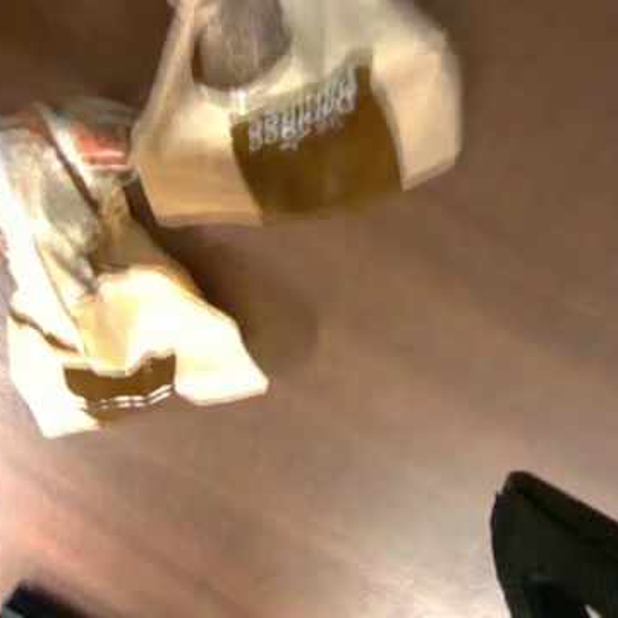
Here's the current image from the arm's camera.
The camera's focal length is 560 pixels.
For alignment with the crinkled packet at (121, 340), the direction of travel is left.
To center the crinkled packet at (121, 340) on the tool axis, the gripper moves 6.6 cm to the left and 6.9 cm down.
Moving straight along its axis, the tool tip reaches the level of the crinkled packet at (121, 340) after 18.0 cm.
